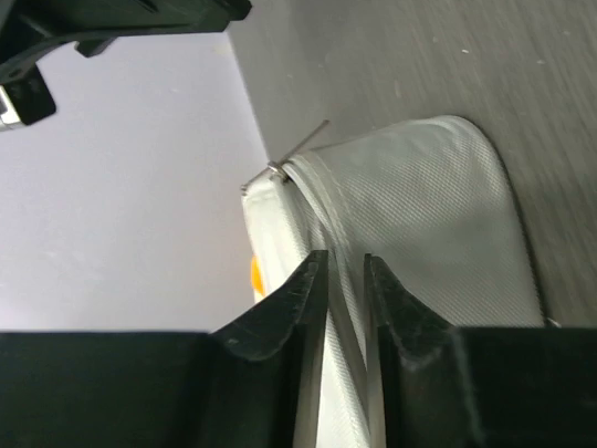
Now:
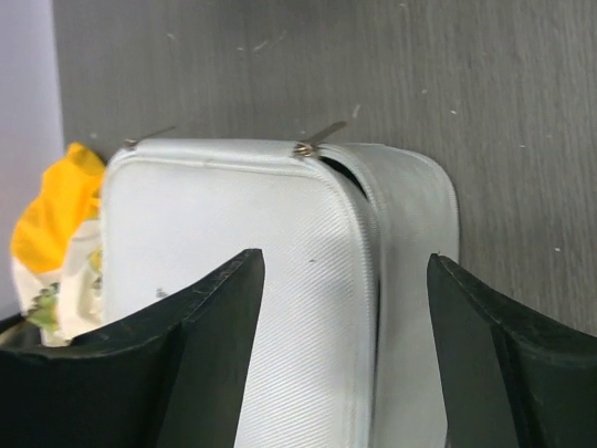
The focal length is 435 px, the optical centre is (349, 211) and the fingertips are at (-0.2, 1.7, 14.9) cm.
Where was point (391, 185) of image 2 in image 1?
[352, 181]
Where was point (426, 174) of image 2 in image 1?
[433, 144]
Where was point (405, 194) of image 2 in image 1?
[378, 184]
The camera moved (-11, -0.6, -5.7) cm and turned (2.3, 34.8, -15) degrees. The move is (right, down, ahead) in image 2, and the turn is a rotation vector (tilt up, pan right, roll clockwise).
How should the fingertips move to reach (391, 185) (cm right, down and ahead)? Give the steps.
Same point in image 1: (352, 181)
Lens distortion: small
Without the rotation = (352, 181) rotated by (-2.3, -34.8, 15) degrees = (63, 157)
Parallax in x = 63 − 391 = -328 px
Pixels from centre = 63 − 349 = -286 px
Depth = (focal length × move right − pixels from centre × move ahead) ÷ parallax = (435 × (-11) − (-286) × (-5.7)) ÷ (-328) = (-4785 − 1630.2) ÷ (-328) = -6415.2 ÷ (-328) = 19.6 cm
Right of the camera = (x − centre x) × depth ÷ focal length = (391 − 349) × 19.6 ÷ 435 = 1.9 cm
Down from the camera = (y − centre y) × depth ÷ focal length = (185 − 211) × 19.6 ÷ 435 = -1.2 cm
Offset = (right, down, depth) − fingertips = (1.9, -1.2, 19.6) − (-0.2, 1.7, 14.9) = (2.1, -2.9, 4.7) cm
Between the fingers? no
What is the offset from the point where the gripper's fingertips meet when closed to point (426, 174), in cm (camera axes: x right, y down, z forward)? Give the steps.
Same point in image 1: (433, 144)
Lens distortion: small
Without the rotation = (433, 144) rotated by (-2.3, -34.8, 15) degrees = (174, 147)
Parallax in x = 174 − 426 = -252 px
Pixels from centre = 174 − 349 = -175 px
Depth = (focal length × move right − pixels from centre × move ahead) ÷ parallax = (435 × (-11) − (-175) × (-5.7)) ÷ (-252) = (-4785 − 997.5) ÷ (-252) = -5782.5 ÷ (-252) = 22.9 cm
Right of the camera = (x − centre x) × depth ÷ focal length = (426 − 349) × 22.9 ÷ 435 = 4.1 cm
Down from the camera = (y − centre y) × depth ÷ focal length = (174 − 211) × 22.9 ÷ 435 = -1.9 cm
Offset = (right, down, depth) − fingertips = (4.1, -1.9, 22.9) − (-0.2, 1.7, 14.9) = (4.3, -3.6, 8.0) cm
Between the fingers? no
